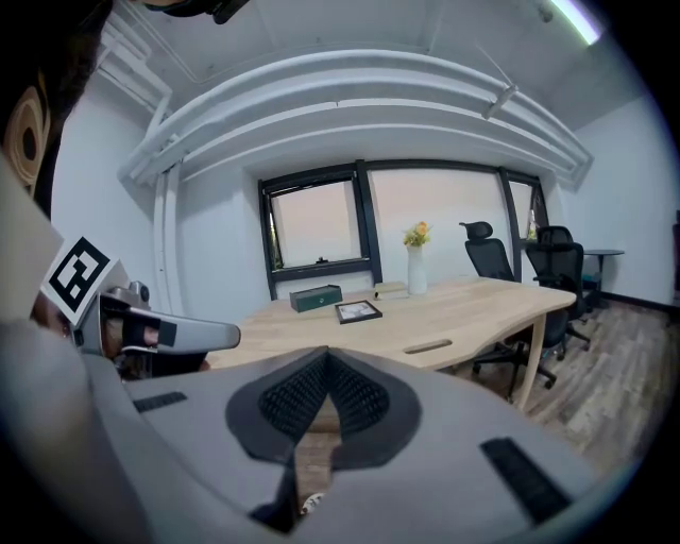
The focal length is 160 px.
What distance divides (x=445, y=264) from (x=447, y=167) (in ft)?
3.100

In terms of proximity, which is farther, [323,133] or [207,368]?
[323,133]

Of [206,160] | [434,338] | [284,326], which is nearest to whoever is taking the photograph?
[434,338]

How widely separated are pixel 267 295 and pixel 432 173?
1857mm

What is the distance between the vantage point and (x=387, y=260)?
1.300 meters

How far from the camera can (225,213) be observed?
3.389 feet

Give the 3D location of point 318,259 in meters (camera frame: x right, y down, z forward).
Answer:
(-0.139, -0.120, 1.490)

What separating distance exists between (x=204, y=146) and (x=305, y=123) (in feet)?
2.686

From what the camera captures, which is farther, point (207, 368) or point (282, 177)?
point (282, 177)

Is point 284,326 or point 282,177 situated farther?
point 282,177

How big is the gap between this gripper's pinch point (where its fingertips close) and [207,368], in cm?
13.9

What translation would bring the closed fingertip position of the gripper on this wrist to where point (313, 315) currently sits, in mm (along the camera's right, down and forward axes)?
(-72, 124, 546)

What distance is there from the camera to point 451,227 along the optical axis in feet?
4.086

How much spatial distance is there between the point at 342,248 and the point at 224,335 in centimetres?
137.9

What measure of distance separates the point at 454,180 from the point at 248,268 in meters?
1.975

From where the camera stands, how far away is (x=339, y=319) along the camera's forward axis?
1.790 ft

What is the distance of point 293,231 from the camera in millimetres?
1443

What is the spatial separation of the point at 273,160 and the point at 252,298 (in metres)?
1.020

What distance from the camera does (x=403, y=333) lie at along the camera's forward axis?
1.277 ft

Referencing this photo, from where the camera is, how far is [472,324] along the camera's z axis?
1.106ft

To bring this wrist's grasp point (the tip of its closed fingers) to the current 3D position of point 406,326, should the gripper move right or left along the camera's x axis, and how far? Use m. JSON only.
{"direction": "right", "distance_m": 0.216}

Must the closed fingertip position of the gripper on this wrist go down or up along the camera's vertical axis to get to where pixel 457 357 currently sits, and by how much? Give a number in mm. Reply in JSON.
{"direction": "down", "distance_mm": 114}

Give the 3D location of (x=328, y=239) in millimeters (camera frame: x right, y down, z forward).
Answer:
(-39, -302, 1445)

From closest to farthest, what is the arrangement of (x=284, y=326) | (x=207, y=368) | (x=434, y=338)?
(x=207, y=368) < (x=434, y=338) < (x=284, y=326)

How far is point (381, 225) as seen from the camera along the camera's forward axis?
1292 millimetres

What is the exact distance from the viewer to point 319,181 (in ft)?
4.024

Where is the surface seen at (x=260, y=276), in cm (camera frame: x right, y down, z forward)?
(-56.8, 3.3, 120.2)
